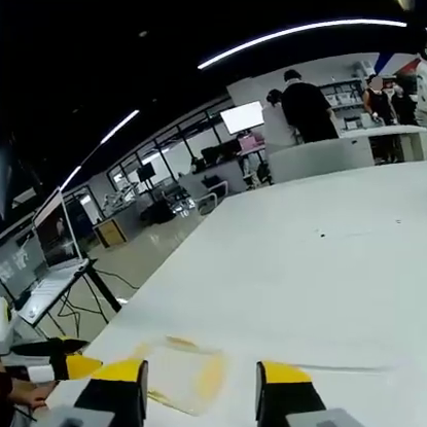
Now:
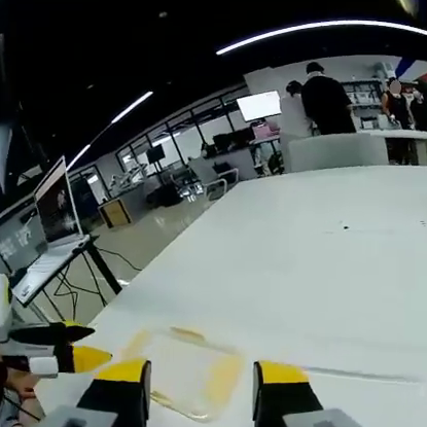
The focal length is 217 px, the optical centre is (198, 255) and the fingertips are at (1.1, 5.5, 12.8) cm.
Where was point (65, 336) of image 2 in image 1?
[62, 349]
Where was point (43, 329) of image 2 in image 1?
[42, 344]
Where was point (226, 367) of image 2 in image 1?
[213, 368]
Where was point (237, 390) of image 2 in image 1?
[224, 387]
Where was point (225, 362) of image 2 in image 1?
[213, 364]
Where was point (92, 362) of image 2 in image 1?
[84, 368]
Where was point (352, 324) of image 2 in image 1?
[333, 323]
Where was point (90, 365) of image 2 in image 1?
[83, 371]
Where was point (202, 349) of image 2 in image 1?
[194, 355]
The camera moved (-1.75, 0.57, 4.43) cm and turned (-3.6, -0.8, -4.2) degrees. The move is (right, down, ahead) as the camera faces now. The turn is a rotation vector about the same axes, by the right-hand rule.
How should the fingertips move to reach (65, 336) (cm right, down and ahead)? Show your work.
Match in image 1: (62, 349)
Lens distortion: too large to triangulate
Depth ≈ 22.6 cm
Right of the camera ≈ -17.1 cm
Down from the camera ≈ 10.4 cm
Offset = (right, down, depth) - fingertips = (-17.1, 10.4, 22.6) - (1.1, 5.5, 12.8) = (-18.2, 4.9, 9.8) cm
Would closing now pinch that exact spot? no
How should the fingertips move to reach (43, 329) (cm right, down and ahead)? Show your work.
Match in image 1: (42, 344)
Lens distortion: too large to triangulate
Depth ≈ 21.1 cm
Right of the camera ≈ -19.6 cm
Down from the camera ≈ 9.3 cm
Offset = (right, down, depth) - fingertips = (-19.6, 9.3, 21.1) - (1.1, 5.5, 12.8) = (-20.7, 3.8, 8.3) cm
Would closing now pinch that exact spot? no
